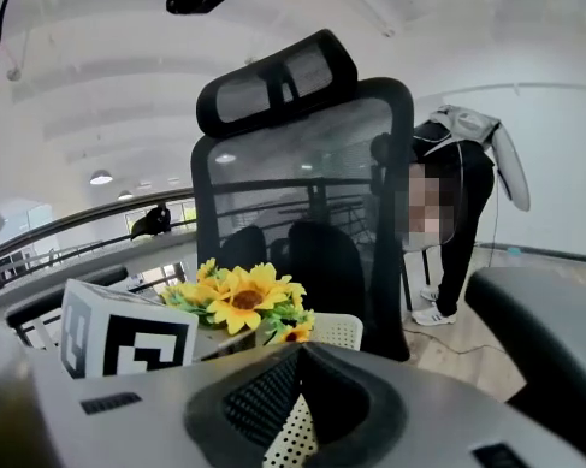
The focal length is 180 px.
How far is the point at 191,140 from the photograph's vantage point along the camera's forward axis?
4.993 meters

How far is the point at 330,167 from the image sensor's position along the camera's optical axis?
11.48 inches

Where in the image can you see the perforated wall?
(284, 463)

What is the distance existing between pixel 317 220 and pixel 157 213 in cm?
101.8

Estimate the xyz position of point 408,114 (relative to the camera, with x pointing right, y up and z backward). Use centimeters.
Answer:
(18.5, 20.1, -24.1)

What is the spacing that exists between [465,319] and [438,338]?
0.924ft

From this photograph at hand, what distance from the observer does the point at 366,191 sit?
10.45 inches

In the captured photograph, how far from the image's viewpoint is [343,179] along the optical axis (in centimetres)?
28.1

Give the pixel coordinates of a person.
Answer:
(459, 218)

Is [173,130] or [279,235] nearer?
[279,235]

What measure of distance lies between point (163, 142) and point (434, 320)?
6757mm

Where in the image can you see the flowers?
(240,290)

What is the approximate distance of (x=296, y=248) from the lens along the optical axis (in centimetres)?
31.4

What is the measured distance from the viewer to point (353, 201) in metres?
0.274

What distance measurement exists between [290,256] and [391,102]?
31.6 cm

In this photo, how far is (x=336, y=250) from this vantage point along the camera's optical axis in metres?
0.287

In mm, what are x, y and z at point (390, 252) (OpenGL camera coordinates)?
(148, -26, -254)

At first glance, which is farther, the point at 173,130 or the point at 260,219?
the point at 173,130

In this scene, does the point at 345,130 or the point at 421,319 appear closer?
the point at 345,130

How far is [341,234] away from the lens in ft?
0.929
